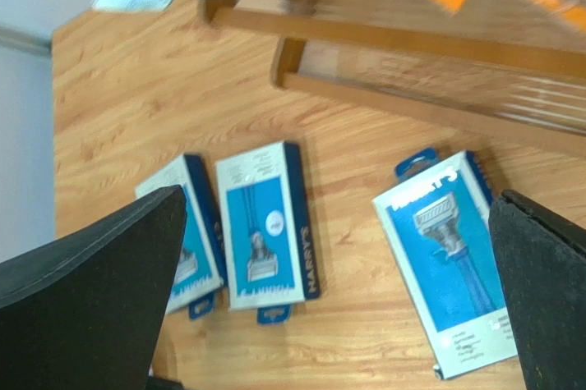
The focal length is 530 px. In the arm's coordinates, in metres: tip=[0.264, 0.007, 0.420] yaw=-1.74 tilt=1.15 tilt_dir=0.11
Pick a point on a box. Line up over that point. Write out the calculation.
Box: at (431, 211)
Going straight down, the gripper lands at: (571, 222)
Gap right in the image ≈ -0.126 m
Gap up in the image ≈ 0.013 m
Image right, in the arm's axes = (cos(yaw), sin(yaw)) = (cos(-1.74), sin(-1.74)) = (-0.168, -0.986)
Image up, in the arm's axes = (-sin(yaw), cos(yaw)) = (0.986, -0.168)
Move = gap right × image right + gap up × image up = -0.126 × (-0.168, -0.986) + 0.013 × (0.986, -0.168) = (0.034, 0.122) m
Target = tip + move = (0.264, 0.007) + (0.034, 0.122) = (0.298, 0.129) m
Length of the move = √(0.034² + 0.122²) = 0.127 m
Lined up already (within 0.02 m)? 0.127 ≥ 0.02, so no
